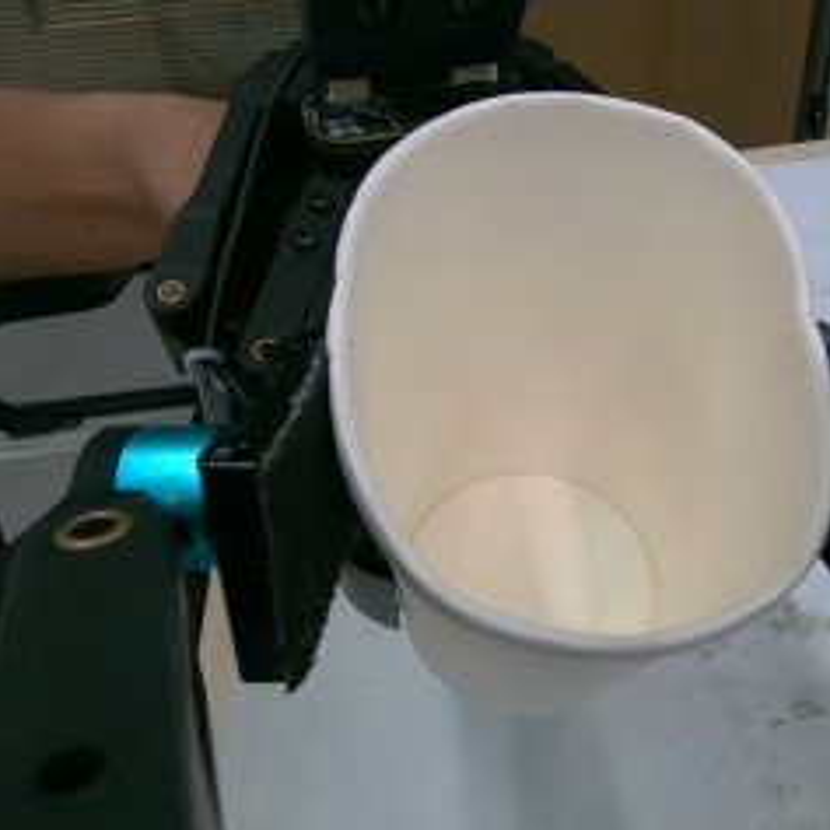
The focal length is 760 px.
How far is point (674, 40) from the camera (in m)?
1.723
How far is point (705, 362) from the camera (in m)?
0.110
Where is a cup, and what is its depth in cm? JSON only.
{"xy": [586, 397], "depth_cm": 13.4}
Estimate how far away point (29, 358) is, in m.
1.737
